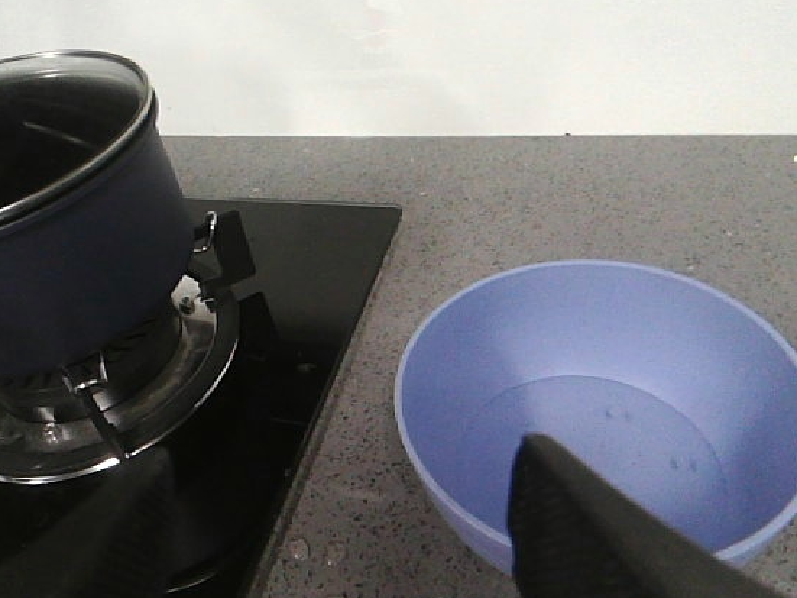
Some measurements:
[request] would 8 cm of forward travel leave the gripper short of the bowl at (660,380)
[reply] yes
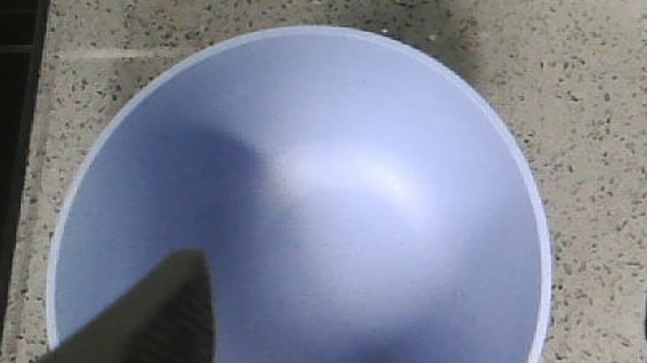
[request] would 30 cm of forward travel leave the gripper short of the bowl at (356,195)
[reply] no
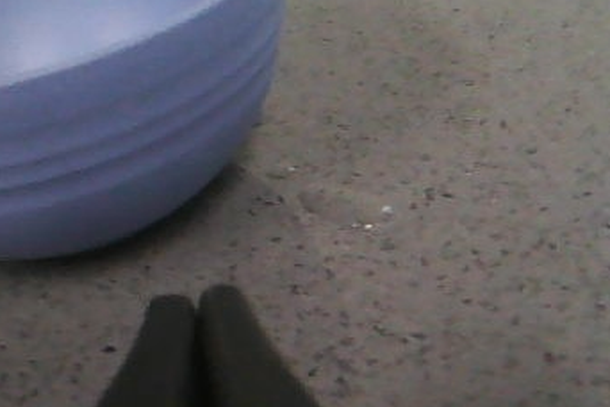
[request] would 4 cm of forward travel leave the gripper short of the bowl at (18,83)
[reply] yes
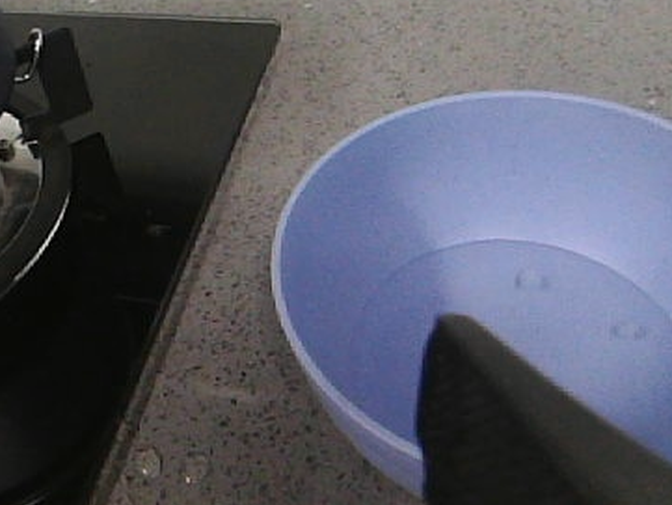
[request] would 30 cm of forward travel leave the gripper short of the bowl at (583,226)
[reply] no
